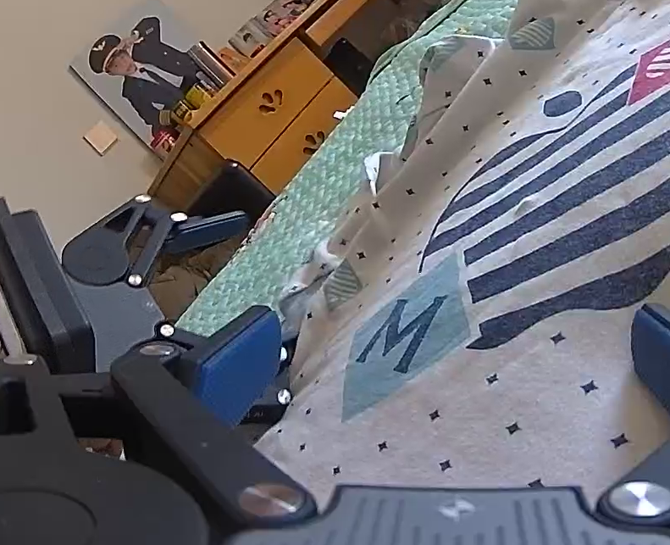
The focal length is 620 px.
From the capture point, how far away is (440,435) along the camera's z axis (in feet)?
0.598

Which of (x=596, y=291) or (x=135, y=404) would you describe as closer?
(x=135, y=404)

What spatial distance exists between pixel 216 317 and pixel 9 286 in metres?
0.386

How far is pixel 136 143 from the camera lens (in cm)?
197.4

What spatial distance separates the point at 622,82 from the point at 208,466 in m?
0.238

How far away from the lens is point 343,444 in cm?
22.7

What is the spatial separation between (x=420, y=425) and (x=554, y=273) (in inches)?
2.51

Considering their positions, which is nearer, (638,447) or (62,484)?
(62,484)

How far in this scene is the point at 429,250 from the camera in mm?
290

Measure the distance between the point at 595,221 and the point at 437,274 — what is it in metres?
0.089

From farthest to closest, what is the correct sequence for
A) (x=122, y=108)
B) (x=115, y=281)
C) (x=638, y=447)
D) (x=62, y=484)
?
(x=122, y=108) > (x=115, y=281) > (x=638, y=447) > (x=62, y=484)

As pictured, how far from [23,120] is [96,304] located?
1763mm

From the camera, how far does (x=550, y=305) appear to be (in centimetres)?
17.9

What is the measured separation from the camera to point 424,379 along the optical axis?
0.213m

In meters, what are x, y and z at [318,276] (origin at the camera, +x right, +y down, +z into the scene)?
(-0.010, 0.003, 0.397)

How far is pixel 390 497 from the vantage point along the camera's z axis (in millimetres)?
63

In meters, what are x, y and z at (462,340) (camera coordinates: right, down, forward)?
(0.042, 0.023, 0.208)

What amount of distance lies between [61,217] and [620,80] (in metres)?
1.857

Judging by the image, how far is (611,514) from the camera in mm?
57

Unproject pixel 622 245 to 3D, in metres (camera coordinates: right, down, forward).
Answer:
(0.081, -0.006, 0.166)

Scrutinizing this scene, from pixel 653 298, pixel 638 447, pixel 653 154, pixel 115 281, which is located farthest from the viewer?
pixel 115 281

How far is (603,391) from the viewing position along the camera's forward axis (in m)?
0.137

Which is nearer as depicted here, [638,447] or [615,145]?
[638,447]
